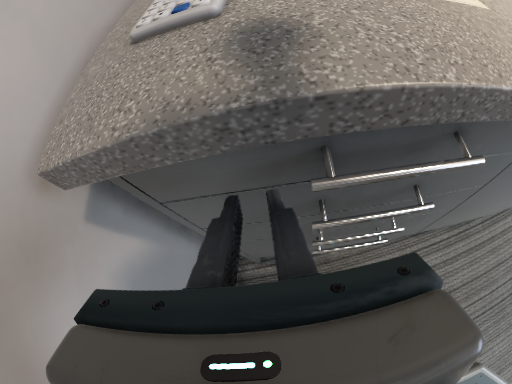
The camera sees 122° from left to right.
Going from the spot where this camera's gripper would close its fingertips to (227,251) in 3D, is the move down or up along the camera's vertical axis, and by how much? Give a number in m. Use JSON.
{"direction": "down", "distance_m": 0.019}

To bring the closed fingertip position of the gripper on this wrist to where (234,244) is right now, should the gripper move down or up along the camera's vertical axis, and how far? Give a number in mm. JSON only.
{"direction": "down", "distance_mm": 21}

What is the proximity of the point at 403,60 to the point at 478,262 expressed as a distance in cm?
118.0

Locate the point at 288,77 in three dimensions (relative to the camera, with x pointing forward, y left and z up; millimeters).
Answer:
(117, -17, 61)

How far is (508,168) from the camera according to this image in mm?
279

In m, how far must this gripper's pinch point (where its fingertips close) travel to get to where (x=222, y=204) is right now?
0.145

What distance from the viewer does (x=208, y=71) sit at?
13.4 cm

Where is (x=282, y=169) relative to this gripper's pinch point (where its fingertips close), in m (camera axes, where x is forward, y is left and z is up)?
(0.052, -0.030, 0.036)

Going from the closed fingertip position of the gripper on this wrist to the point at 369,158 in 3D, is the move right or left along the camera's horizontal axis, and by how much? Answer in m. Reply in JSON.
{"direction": "right", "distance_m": 0.128}

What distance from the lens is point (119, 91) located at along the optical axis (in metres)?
0.155

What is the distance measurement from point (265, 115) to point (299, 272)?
80 mm

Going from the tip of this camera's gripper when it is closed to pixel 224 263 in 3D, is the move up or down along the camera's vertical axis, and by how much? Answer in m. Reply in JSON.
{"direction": "down", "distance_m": 0.022}

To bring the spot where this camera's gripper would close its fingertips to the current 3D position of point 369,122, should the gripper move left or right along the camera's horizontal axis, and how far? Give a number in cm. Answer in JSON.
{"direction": "right", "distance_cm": 7.0}

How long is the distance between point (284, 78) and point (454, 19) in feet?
0.587

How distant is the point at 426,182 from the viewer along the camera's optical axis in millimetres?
316

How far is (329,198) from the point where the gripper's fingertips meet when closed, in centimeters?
18.0

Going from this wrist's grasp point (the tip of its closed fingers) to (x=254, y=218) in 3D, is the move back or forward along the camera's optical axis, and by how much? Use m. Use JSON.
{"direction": "forward", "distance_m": 0.206}

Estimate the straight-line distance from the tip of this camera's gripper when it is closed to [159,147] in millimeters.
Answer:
98

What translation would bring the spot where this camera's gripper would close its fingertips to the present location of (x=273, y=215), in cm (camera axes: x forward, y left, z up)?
(-5.5, -1.3, -0.3)

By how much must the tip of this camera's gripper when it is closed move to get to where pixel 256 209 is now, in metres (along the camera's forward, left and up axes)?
(0.164, -0.002, -0.016)
